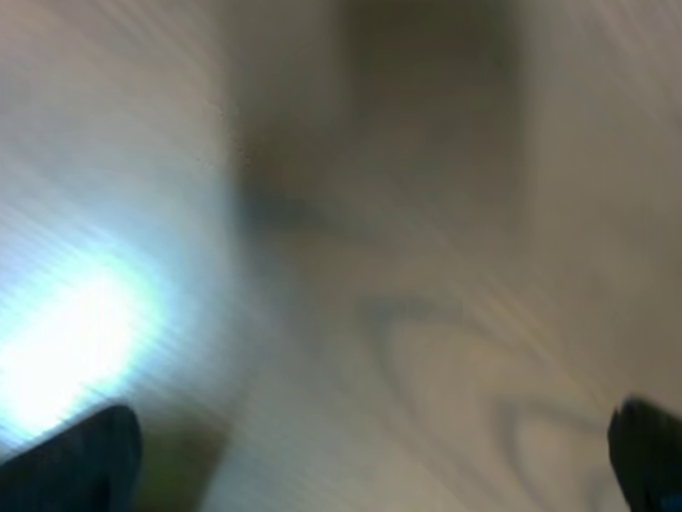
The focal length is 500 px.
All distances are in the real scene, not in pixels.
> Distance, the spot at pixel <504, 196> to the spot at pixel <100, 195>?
Straight line: 21.4 centimetres.
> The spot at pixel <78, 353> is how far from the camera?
It's 24.1 centimetres away.
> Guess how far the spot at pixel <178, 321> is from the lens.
The camera is 25.1 centimetres from the spot at pixel <178, 321>.
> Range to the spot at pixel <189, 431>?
I'd estimate 25.9 centimetres.
